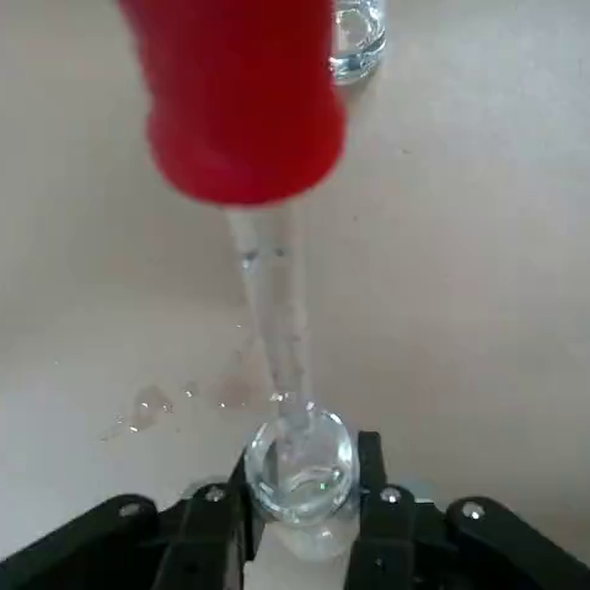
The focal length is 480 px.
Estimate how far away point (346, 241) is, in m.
0.312
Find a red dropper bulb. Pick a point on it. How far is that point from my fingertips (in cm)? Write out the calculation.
Where the fingertips would meet: at (317, 456), depth ≈ 15.6 cm
Red dropper bulb: at (246, 116), depth ≈ 5.8 cm
Forward = object depth − fingertip depth = 5.8 − 15.6 = -9.8 cm
Right of the fingertips ≈ -0.4 cm
Down from the fingertips ≈ -7.3 cm
Total distance = √(forward² + right² + down²) = √((-9.8)² + (-0.4)² + (-7.3)²) = 12.2 cm
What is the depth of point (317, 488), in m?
0.117
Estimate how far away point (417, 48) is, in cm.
33.4
